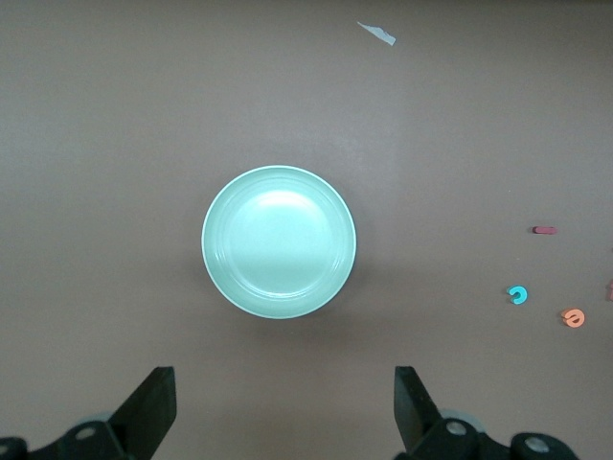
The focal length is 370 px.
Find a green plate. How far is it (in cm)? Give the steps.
Position in the image: (280, 230)
Opposite edges: (202, 242), (355, 242)
Apparent span = 355 − 202 = 153 px
Physical span ≈ 19.7 cm
Distance = focal length × physical span / apparent span = 370 × 19.7 / 153 = 47.6 cm
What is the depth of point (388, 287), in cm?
50.5
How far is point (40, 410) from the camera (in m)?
0.528
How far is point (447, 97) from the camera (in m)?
0.480
